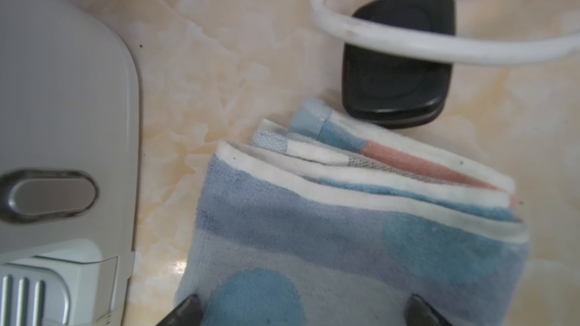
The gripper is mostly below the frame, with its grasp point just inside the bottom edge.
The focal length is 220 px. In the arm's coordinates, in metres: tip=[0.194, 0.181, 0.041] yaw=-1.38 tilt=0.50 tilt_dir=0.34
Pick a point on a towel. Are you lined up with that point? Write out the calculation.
Towel: pixel (320, 240)
Going straight down, the gripper lands at: (308, 281)
Gap right in the image: about 0.006 m
Gap up in the image: about 0.028 m
Image right, in the arm's axes = (cos(yaw), sin(yaw)) = (cos(-1.38), sin(-1.38)) = (0.190, -0.982)
Image up, in the arm's axes = (-sin(yaw), cos(yaw)) = (0.982, 0.190)
Move = gap right * image right + gap up * image up = 0.006 * (0.190, -0.982) + 0.028 * (0.982, 0.190) = (0.029, -0.001) m
Target = tip + move = (0.194, 0.181) + (0.029, -0.001) = (0.223, 0.180) m
Distance to move = sqrt(0.029^2 + (-0.001)^2) = 0.029 m
Lined up (within 0.02 m)? 0.029 >= 0.02, so no
